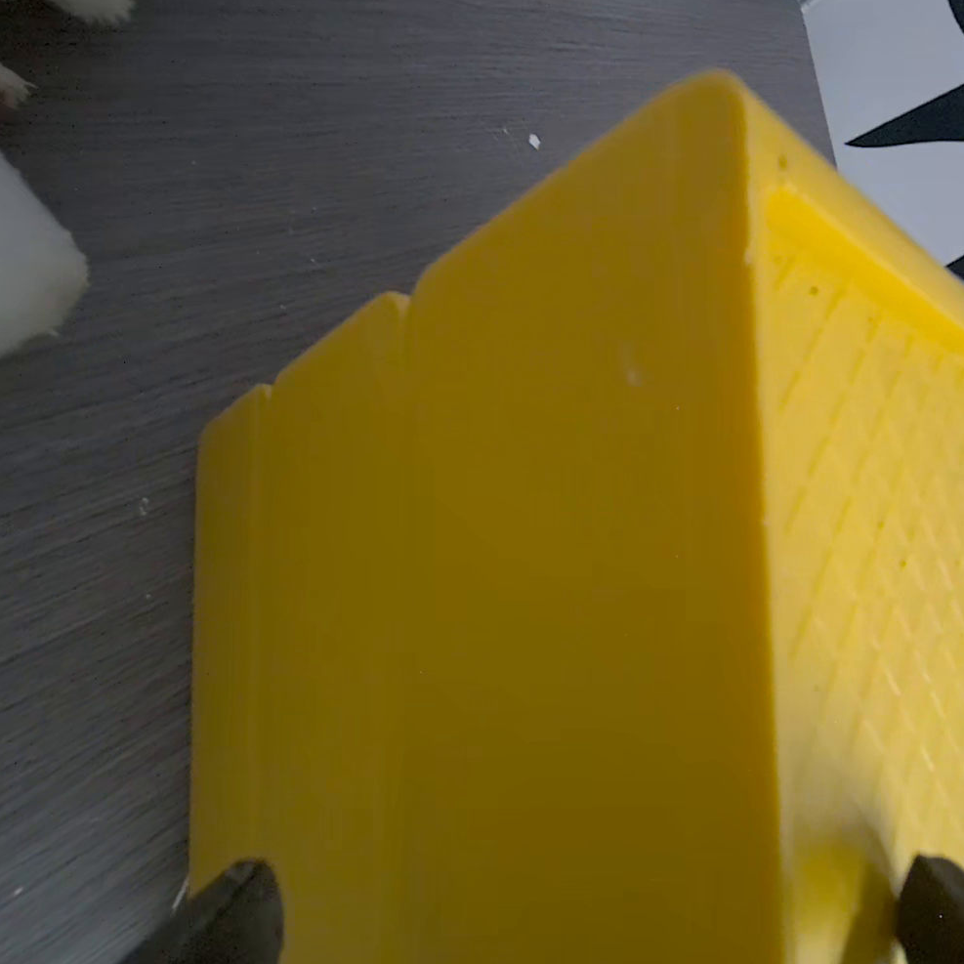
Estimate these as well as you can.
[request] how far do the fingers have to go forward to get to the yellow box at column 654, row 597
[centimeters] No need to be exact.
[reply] 1
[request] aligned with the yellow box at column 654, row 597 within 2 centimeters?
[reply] No
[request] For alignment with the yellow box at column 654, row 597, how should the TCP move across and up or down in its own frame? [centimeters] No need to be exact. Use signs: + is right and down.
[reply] 1, -4
